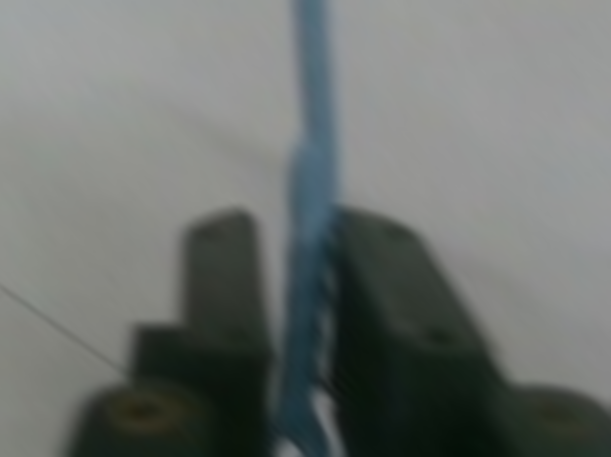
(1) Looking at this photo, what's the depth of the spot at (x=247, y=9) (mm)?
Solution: 192 millimetres
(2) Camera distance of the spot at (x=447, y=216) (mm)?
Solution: 178 millimetres
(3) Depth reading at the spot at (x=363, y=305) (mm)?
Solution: 89 millimetres
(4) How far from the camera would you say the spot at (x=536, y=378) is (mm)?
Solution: 168 millimetres
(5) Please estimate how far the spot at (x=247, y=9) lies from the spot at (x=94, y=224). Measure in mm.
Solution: 62 millimetres
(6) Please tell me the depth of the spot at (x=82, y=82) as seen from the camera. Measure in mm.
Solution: 184 millimetres
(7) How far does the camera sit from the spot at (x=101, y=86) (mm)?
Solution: 183 millimetres
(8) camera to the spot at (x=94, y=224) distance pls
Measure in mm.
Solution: 172 millimetres
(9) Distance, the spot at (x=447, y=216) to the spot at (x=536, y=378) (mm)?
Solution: 37 millimetres
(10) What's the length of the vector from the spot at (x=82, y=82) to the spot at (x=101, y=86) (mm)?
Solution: 5 millimetres
